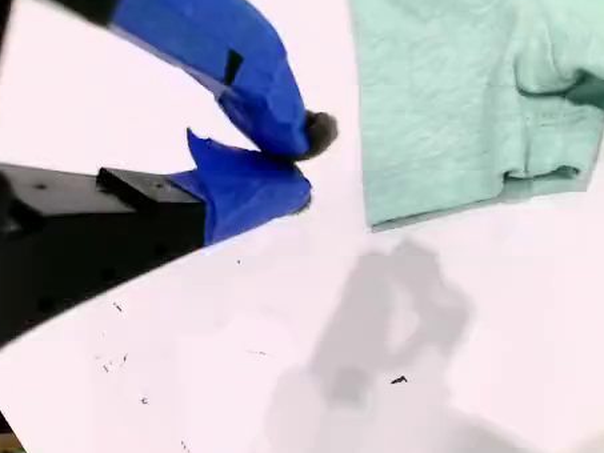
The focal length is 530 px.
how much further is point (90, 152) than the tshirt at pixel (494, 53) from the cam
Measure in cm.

It's 11.4 cm deeper.

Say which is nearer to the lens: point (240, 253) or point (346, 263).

Point (346, 263) is nearer.

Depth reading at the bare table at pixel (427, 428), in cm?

Roughly 14.7 cm from the viewpoint.

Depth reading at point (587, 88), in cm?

12.0 cm, roughly.

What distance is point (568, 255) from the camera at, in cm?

Somewhere near 12.7 cm.

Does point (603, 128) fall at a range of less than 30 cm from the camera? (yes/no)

Yes.

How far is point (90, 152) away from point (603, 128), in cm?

Around 20.8 cm.

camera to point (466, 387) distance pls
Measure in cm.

It's roughly 14.1 cm from the lens.

